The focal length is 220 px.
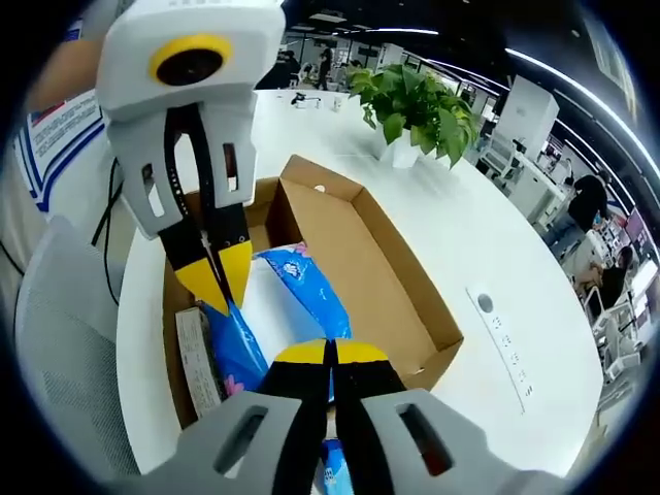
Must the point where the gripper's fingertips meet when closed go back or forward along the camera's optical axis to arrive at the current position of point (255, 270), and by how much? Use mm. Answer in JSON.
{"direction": "forward", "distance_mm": 30}

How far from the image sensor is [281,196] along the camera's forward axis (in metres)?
0.289

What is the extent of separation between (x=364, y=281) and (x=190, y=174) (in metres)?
0.463

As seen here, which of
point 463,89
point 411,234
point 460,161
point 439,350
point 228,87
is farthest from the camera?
point 463,89

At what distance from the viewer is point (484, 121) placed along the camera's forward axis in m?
3.679

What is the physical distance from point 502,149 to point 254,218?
10.676 ft

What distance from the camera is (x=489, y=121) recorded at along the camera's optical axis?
3540 mm

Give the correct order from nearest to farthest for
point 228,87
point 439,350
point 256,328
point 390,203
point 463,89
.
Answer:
1. point 228,87
2. point 256,328
3. point 439,350
4. point 390,203
5. point 463,89

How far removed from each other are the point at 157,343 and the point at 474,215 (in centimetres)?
72.9

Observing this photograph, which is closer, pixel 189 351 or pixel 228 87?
pixel 228 87

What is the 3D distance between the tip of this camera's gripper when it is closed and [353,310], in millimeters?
71

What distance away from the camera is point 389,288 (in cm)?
26.9

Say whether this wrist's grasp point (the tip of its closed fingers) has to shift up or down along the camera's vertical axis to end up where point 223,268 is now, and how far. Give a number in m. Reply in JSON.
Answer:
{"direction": "up", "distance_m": 0.041}

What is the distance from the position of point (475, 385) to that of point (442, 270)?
210 mm

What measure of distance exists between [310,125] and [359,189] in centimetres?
49.9

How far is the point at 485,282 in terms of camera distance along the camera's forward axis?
348 mm

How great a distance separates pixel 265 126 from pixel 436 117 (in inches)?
21.96

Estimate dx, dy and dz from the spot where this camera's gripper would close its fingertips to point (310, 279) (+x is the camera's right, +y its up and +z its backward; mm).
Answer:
(-25, 30, -23)

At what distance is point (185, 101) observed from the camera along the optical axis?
6.7cm

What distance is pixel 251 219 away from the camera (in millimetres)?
326

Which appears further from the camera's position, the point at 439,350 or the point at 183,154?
the point at 183,154

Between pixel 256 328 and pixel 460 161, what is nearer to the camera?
pixel 256 328

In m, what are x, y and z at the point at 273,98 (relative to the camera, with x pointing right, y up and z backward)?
(-0.323, 0.825, -1.005)

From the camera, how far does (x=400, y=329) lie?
0.731 feet

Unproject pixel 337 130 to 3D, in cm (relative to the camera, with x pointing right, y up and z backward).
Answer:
(2.5, 41.4, -72.0)

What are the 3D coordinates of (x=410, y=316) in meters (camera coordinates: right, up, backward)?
(0.103, -0.093, -0.256)

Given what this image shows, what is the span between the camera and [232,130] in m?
0.095
